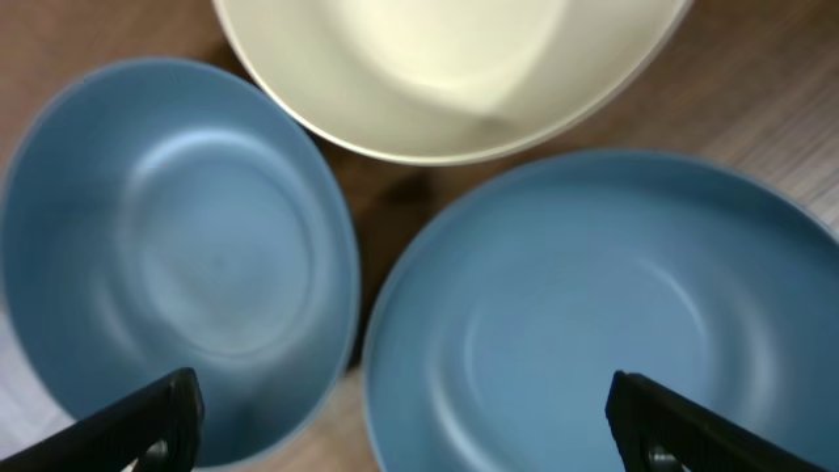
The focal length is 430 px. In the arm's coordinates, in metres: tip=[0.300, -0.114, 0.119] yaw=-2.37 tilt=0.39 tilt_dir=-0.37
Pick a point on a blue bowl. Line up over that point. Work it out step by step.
Blue bowl: at (181, 256)
Spot straight below the gripper: (459, 282)
Error right in the picture ≈ -0.168 m
Error up in the picture ≈ 0.010 m
Picture right, in the arm's axes = (cos(yaw), sin(yaw)) = (cos(-2.37), sin(-2.37)) = (-0.717, -0.697)
Picture up, in the arm's axes = (-sin(yaw), cos(yaw)) = (0.697, -0.717)
Move = error right × picture right + error up × picture up = -0.168 × (-0.717, -0.697) + 0.010 × (0.697, -0.717) = (0.127, 0.110) m
Target = tip + move = (0.300, -0.114) + (0.127, 0.110) = (0.427, -0.004) m
Distance to move = √(0.127² + 0.110²) = 0.168 m
Lined up to begin with (within 0.02 m)? 0.168 ≥ 0.02, so no
